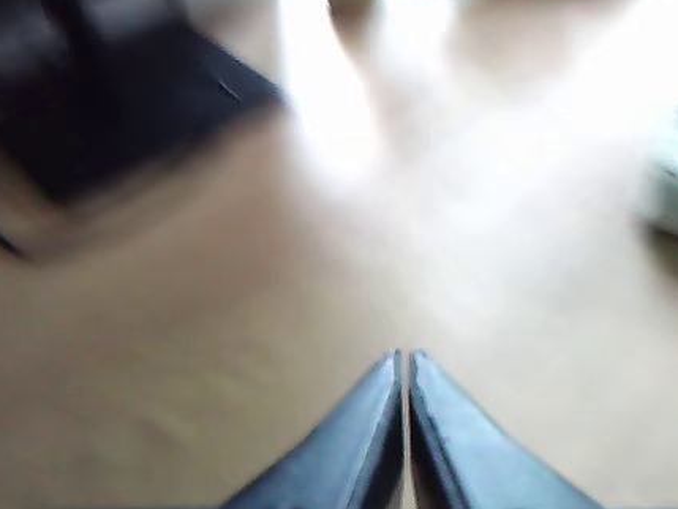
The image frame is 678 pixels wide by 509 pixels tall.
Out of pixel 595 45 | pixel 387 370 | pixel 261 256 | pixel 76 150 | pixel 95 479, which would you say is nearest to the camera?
pixel 387 370

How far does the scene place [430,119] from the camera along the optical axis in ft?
1.67

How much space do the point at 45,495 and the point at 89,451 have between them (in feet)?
0.08

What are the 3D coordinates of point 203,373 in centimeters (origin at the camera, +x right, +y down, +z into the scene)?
(-6.7, 5.8, 36.0)

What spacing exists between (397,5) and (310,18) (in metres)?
0.08

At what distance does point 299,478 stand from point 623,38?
58.9 cm

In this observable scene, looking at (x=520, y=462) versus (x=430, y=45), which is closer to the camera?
(x=520, y=462)

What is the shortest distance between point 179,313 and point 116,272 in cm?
5.2

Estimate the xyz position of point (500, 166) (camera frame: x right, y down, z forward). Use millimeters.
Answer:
(107, -58, 467)

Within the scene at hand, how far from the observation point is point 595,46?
57.6 centimetres

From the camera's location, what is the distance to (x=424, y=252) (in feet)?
1.36

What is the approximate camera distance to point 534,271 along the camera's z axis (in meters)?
0.40

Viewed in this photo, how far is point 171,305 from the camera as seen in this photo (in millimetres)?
393

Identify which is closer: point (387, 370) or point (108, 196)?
point (387, 370)

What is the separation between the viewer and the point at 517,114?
0.51m

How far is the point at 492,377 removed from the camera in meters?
0.34

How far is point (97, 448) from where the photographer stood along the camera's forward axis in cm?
33.5

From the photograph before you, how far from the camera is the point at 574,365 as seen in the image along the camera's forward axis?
0.34m

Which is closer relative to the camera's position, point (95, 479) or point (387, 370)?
point (387, 370)

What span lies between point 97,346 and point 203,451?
87 mm

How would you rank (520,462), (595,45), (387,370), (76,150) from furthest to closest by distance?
(595,45), (76,150), (387,370), (520,462)

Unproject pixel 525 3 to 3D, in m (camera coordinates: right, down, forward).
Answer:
(0.171, -0.230, 0.637)

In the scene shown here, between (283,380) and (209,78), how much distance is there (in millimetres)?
283
